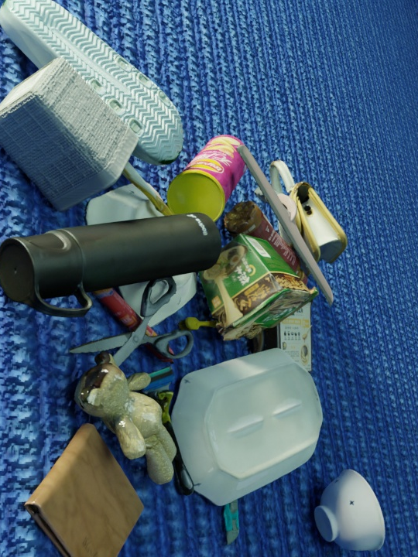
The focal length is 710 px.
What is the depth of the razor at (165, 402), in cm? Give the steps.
Opposite edges: (161, 369), (180, 494)
Physical size across the line of sight ≈ 13.8 cm
Apparent size = √((180 − 161)² + (494 − 369)²) = 126 px
Distance from the camera = focal length × physical size ÷ apparent size = 710 × 13.8 ÷ 126 = 77.8 cm
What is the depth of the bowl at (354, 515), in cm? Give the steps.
Opposite edges: (349, 469), (349, 550)
Physical size across the line of sight ≈ 11.6 cm
Apparent size = 550 − 469 = 81 px
Distance from the camera = focal length × physical size ÷ apparent size = 710 × 11.6 ÷ 81 = 101.7 cm
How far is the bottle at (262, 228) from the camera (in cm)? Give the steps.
Opposite edges: (223, 219), (303, 272)
Physical size across the line of sight ≈ 14.6 cm
Apparent size = √((303 − 223)² + (272 − 219)²) = 96 px
Distance from the camera = focal length × physical size ÷ apparent size = 710 × 14.6 ÷ 96 = 108.0 cm
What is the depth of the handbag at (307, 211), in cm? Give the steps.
Opposite edges: (276, 159), (335, 260)
Physical size across the line of sight ≈ 18.6 cm
Apparent size = √((335 − 276)² + (260 − 159)²) = 117 px
Distance from the camera = focal length × physical size ÷ apparent size = 710 × 18.6 ÷ 117 = 112.9 cm
